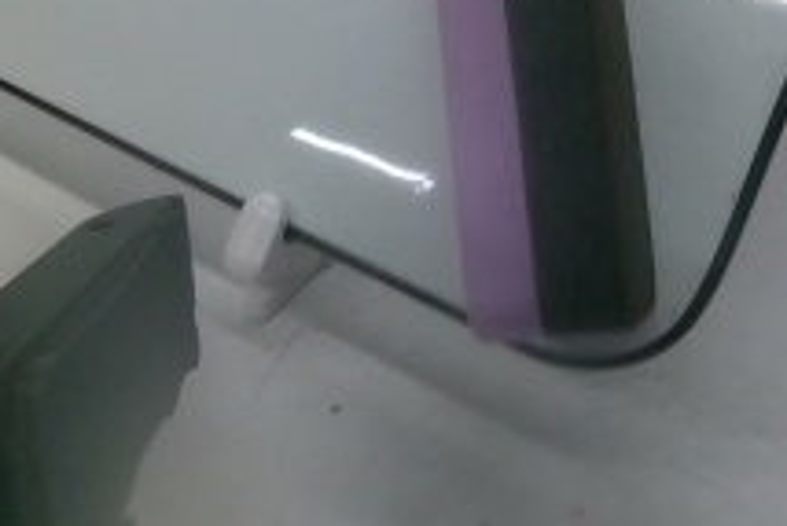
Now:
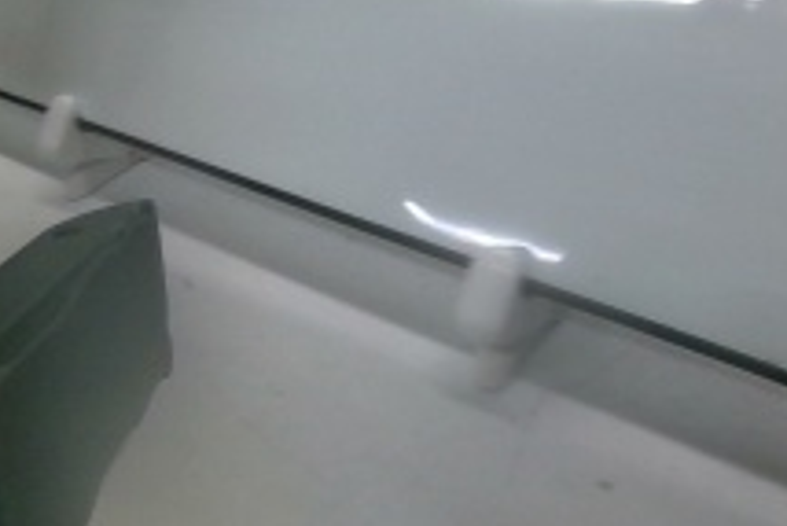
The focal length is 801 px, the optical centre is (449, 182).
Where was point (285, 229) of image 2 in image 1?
[93, 156]
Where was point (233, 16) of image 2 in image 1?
out of view
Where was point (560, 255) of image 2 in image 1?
[320, 205]
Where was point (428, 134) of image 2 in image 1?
[219, 84]
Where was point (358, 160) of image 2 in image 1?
[155, 100]
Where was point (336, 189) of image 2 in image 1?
[132, 125]
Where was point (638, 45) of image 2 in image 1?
[404, 28]
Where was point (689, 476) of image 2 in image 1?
[407, 404]
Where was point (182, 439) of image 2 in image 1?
out of view
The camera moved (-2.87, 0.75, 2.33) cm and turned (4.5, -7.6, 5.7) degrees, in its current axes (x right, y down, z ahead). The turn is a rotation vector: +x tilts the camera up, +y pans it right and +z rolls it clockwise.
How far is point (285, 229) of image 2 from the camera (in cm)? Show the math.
Same point in image 1: (93, 156)
Lens distortion: small
Without the rotation = (93, 156) rotated by (-4.5, 7.6, -5.7) degrees = (215, 247)
Parallax in x = 215 - 285 = -70 px
Pixels from centre = 215 - 449 = -234 px
Depth = (focal length * move right - pixels from centre * move ahead) / parallax = (801 * (-2.87) - (-234) * 2.33) / (-70) = (-2298.87 - (-545.22)) / (-70) = -1753.65 / (-70) = 25.1 cm
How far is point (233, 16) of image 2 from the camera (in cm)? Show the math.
Same point in image 1: out of view, so can't triangulate
Estimated depth ~ 23.2 cm
